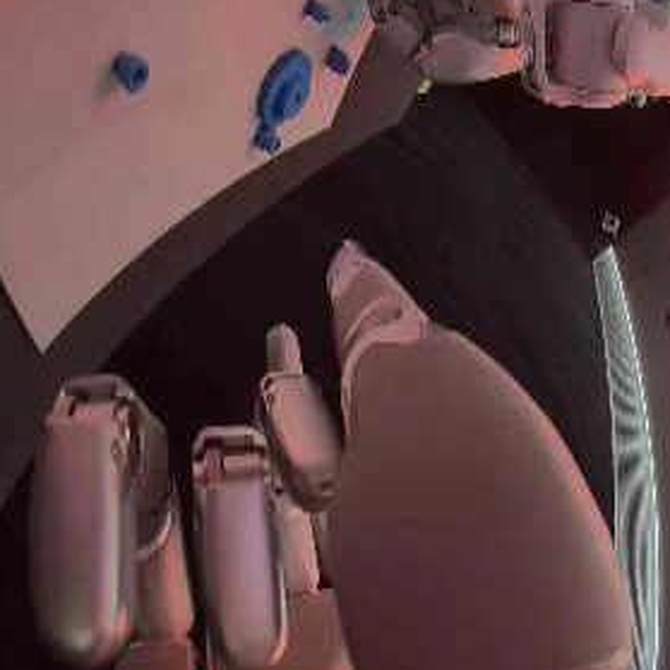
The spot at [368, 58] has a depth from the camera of 37.6 cm.
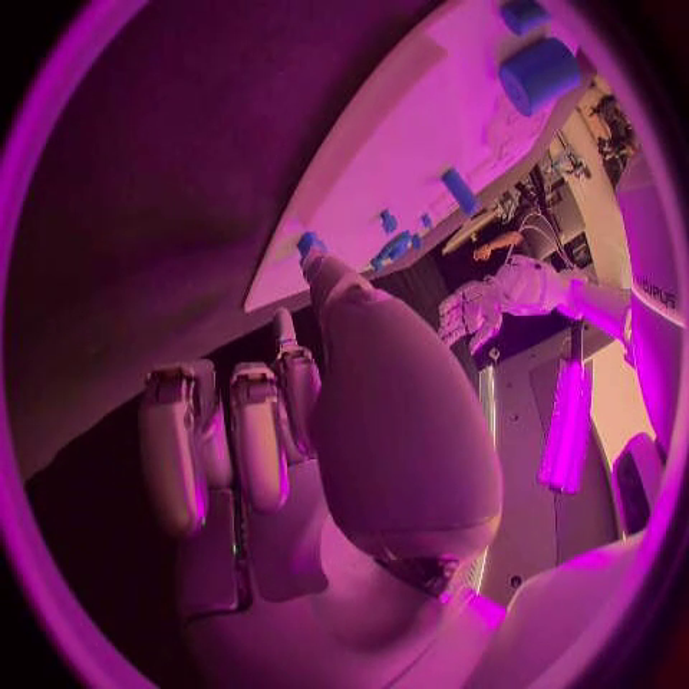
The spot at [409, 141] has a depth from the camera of 7.9 cm.
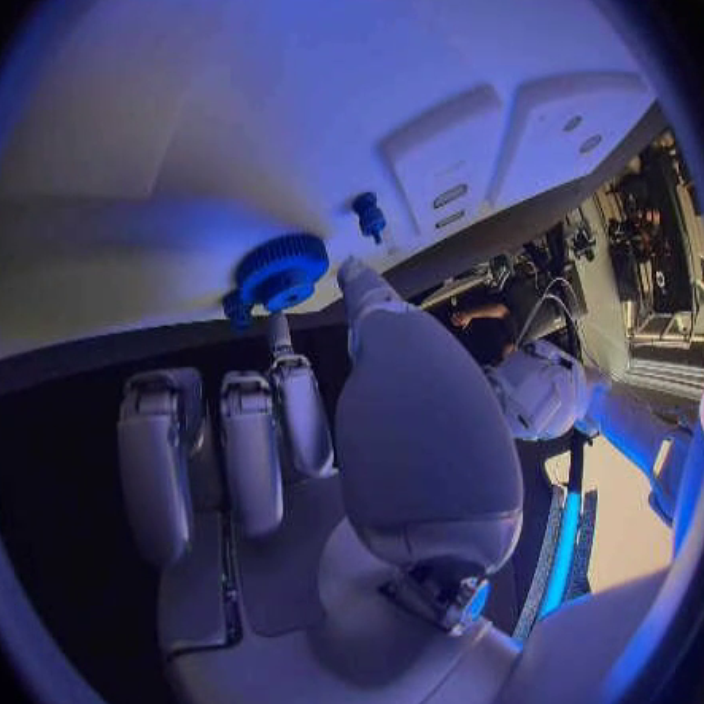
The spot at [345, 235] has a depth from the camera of 13.4 cm.
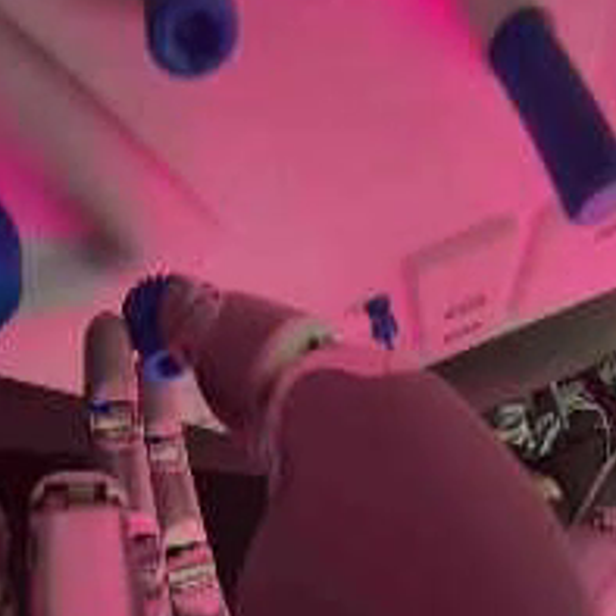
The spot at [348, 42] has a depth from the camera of 8.4 cm.
